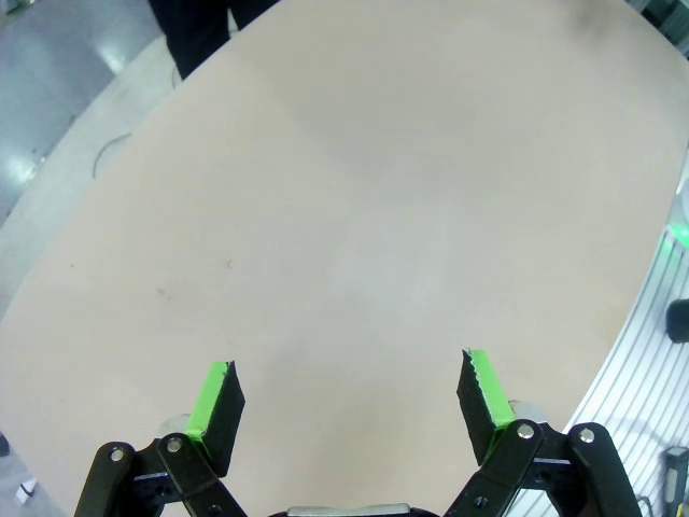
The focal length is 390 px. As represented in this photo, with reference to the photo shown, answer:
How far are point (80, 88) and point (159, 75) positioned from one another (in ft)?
1.446

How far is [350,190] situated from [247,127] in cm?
14.0

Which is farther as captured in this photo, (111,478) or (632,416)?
(632,416)

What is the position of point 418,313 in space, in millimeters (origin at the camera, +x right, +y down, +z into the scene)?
(73, 49, 378)

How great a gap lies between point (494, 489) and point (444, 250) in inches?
13.09

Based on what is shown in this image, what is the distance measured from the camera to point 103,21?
1310mm

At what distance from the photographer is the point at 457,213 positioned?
39.8 cm

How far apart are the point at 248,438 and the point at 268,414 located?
0.034m

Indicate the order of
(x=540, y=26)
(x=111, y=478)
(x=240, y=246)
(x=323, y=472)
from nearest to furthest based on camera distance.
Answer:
(x=111, y=478) < (x=323, y=472) < (x=240, y=246) < (x=540, y=26)

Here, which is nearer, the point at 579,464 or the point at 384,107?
the point at 579,464

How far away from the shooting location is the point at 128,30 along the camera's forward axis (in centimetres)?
142.1

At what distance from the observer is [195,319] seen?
1.225 ft

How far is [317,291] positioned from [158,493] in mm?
297

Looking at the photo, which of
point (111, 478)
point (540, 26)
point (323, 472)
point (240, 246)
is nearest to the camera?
point (111, 478)

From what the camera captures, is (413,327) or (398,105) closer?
(413,327)

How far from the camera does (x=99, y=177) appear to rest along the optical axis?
0.402 meters

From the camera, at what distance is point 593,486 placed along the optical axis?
0.068 metres

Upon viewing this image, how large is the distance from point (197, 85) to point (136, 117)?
50.29 inches

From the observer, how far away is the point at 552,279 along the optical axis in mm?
385

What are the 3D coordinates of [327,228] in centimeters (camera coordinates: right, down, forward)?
(-1.7, -3.6, 39.3)

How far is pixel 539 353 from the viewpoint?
370 millimetres

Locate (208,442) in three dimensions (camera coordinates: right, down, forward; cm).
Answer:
(-3.8, 5.0, 9.7)

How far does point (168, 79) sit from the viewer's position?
1.449 m
